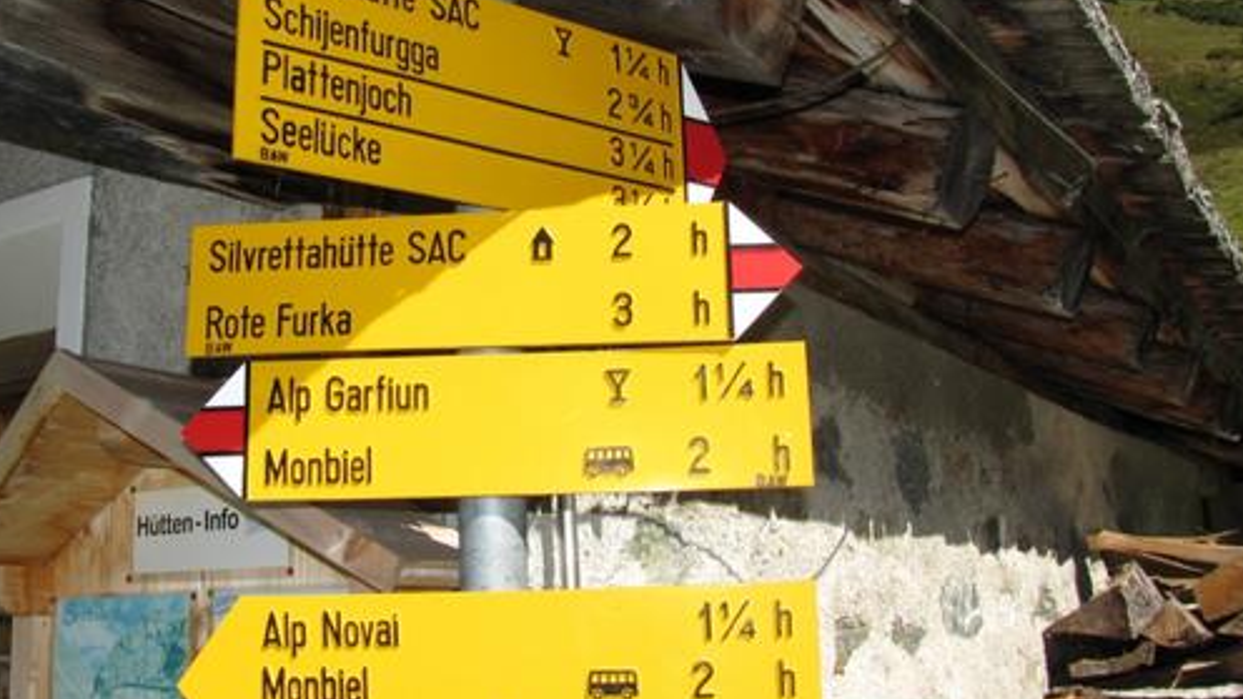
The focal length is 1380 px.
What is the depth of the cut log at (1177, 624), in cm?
455.1
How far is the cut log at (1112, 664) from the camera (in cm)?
471.9
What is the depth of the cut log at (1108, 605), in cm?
465.2
